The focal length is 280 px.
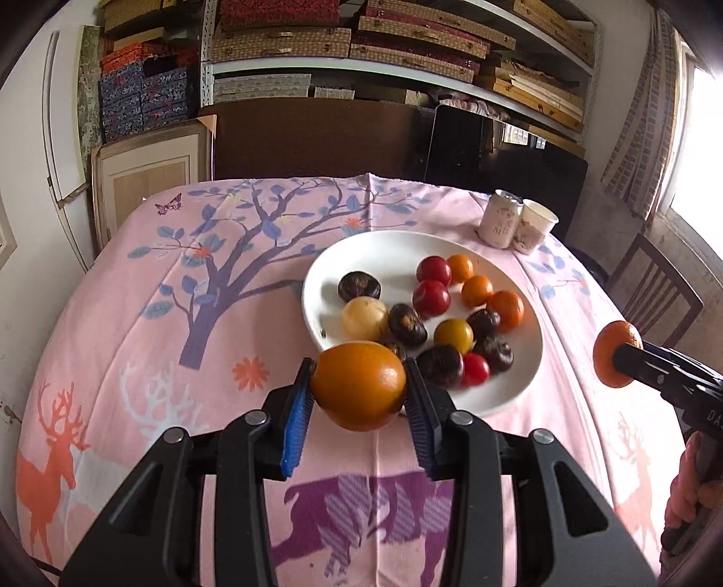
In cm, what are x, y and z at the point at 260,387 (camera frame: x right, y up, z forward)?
(-8.0, -7.5, 21.3)

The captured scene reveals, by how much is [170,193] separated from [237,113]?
0.639 m

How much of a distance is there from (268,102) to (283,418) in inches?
44.91

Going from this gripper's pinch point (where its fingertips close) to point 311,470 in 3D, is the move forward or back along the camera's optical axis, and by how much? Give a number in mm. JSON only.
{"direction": "forward", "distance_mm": 41}

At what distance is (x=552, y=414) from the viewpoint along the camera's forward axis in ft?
0.712

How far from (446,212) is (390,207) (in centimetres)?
11.3

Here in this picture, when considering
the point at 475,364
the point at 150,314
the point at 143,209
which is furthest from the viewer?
the point at 143,209

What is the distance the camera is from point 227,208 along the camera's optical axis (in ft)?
1.360

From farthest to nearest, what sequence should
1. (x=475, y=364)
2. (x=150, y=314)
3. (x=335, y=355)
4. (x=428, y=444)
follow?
1. (x=150, y=314)
2. (x=475, y=364)
3. (x=335, y=355)
4. (x=428, y=444)

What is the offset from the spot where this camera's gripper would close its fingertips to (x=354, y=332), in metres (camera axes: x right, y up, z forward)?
(-0.003, 0.005, 0.110)

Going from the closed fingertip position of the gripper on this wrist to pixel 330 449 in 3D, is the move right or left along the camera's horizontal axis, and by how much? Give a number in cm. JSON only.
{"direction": "left", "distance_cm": 2.0}

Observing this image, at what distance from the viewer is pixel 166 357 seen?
214mm

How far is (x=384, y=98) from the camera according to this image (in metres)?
0.957

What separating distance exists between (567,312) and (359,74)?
3.837 feet

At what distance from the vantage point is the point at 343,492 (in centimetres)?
16.3

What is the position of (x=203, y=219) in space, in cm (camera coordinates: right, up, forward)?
(-25.0, 12.7, 38.9)

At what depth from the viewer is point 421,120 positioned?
0.948 m

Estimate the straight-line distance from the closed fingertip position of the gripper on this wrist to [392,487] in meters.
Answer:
0.114

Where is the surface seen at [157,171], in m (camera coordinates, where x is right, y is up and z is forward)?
(-0.814, 0.511, 0.824)

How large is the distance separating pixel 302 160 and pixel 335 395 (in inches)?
42.96

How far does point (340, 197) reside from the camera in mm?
469

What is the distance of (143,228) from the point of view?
356 millimetres

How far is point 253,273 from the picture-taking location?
31.0cm

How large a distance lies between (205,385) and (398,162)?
110.6 cm

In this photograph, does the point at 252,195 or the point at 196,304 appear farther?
the point at 252,195

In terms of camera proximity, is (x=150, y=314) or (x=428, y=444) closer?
(x=428, y=444)

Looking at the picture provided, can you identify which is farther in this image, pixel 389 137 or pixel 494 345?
pixel 389 137
